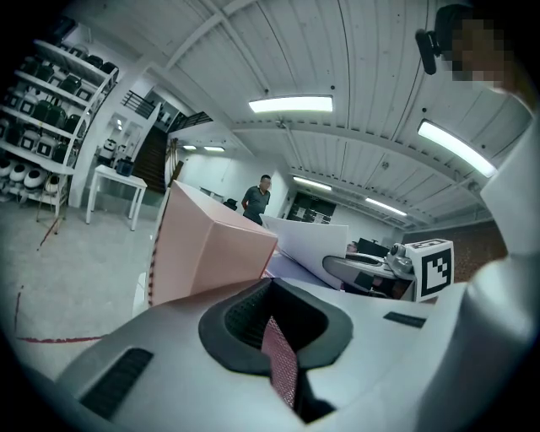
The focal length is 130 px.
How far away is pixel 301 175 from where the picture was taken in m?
3.895

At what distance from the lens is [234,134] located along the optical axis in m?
2.887

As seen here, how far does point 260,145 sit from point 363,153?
8.791 ft

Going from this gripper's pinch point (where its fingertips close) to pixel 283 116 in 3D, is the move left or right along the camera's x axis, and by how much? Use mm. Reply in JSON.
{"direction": "right", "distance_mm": 231}

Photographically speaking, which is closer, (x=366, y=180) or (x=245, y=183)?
(x=366, y=180)

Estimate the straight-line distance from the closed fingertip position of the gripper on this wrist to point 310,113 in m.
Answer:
2.417

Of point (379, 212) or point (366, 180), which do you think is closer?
point (366, 180)

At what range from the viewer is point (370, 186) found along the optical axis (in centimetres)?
283.6

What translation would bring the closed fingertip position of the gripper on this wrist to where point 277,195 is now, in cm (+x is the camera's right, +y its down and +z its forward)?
(19.1, -71.1, 392.1)

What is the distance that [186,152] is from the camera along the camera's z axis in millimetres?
5090

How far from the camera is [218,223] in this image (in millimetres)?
69

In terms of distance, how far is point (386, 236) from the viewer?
3.802 meters

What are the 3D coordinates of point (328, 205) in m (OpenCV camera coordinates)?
(2.170, -0.392, 4.544)

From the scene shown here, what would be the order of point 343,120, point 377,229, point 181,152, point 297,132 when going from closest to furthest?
1. point 343,120
2. point 297,132
3. point 377,229
4. point 181,152

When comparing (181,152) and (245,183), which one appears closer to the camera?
(245,183)

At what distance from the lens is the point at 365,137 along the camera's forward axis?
1511mm

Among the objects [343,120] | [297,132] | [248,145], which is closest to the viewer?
[343,120]

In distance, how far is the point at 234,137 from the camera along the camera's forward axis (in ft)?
9.670

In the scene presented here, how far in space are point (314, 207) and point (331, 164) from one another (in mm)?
2064

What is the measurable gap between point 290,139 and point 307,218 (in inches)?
120.48

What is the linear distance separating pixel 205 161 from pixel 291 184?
349.1 cm

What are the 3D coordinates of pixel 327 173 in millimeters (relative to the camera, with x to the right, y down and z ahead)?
(1633, -1224, 3387)

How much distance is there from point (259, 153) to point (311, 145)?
1.783 m

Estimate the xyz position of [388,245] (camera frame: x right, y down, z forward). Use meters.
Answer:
(4.426, 1.105, 3.729)

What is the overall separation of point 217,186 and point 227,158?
1063 millimetres

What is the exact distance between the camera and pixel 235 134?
2.910m

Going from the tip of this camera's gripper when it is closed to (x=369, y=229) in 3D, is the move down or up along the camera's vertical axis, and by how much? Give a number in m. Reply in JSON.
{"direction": "down", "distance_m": 0.474}
